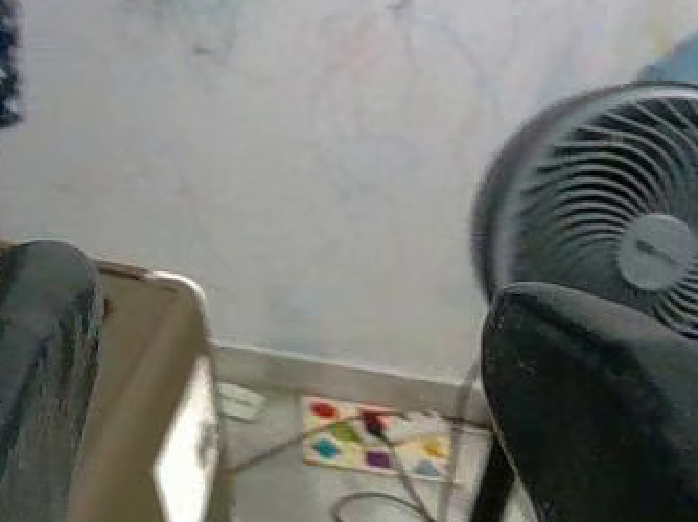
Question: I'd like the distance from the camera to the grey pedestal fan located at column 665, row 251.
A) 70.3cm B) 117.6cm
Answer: A

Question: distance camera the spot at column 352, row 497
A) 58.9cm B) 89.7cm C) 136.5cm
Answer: C

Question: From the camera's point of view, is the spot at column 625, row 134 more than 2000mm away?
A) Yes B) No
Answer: B

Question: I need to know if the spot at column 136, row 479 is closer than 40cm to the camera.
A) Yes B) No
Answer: A

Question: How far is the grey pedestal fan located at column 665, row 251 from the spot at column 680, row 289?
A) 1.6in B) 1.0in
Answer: A

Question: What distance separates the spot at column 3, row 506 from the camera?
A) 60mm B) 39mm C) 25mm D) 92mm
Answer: A

